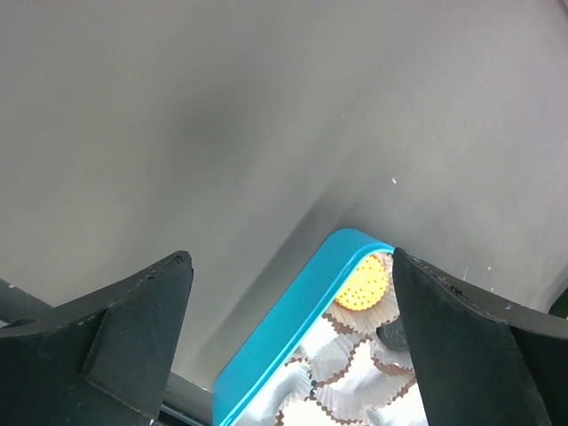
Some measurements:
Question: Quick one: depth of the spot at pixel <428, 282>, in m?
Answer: About 0.108 m.

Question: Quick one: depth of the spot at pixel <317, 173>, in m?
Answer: About 0.267 m.

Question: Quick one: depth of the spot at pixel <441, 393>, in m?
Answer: About 0.099 m.

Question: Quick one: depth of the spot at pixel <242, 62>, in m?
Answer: About 0.243 m.

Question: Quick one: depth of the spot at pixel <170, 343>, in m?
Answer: About 0.123 m.

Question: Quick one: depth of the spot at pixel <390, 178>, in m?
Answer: About 0.281 m.

